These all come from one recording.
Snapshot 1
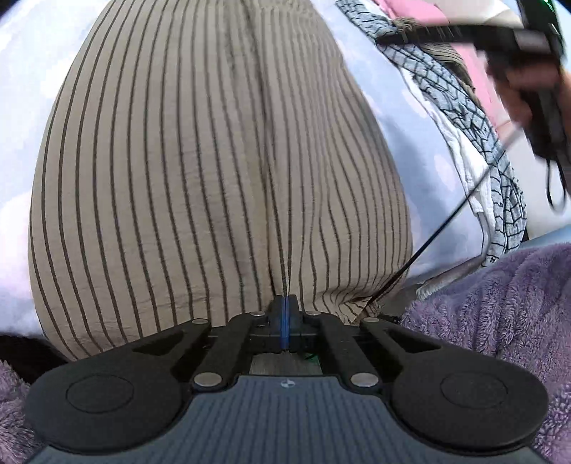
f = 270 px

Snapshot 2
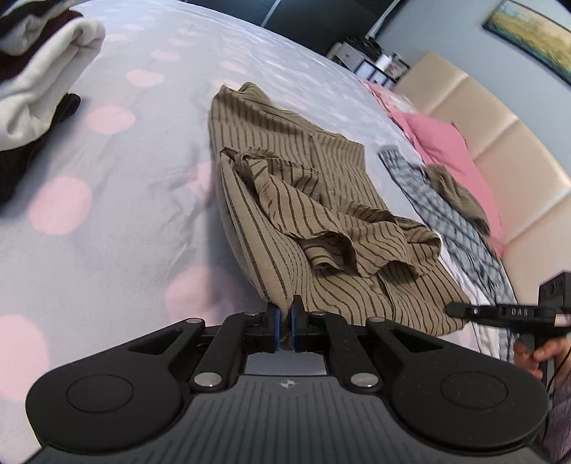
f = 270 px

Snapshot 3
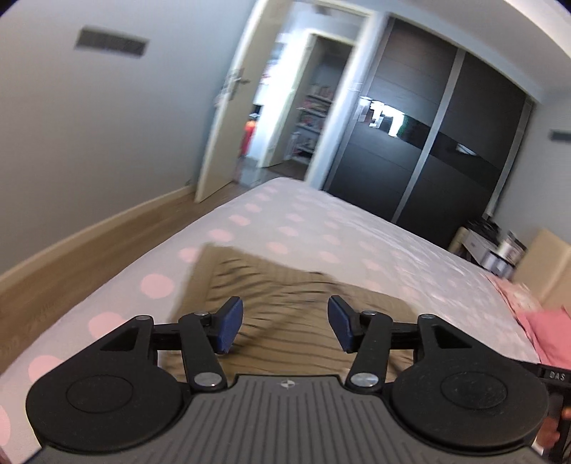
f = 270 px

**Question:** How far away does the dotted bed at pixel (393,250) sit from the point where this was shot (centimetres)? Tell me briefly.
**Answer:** It's about 116.3 cm away.

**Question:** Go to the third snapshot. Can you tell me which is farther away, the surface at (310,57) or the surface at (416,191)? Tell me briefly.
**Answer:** I'd go with the surface at (310,57).

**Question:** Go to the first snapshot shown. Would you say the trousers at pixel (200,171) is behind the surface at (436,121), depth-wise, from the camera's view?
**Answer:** no

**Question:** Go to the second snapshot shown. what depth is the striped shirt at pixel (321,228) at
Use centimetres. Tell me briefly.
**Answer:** I'd estimate 25.7 cm.

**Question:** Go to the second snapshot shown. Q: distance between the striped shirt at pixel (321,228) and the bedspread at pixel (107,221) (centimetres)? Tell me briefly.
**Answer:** Approximately 20.9 cm.

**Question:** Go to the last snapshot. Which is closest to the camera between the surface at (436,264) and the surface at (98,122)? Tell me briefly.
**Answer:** The surface at (98,122) sits closer.

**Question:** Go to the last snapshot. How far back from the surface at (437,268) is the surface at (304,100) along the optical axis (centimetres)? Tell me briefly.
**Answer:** 264.0 cm.

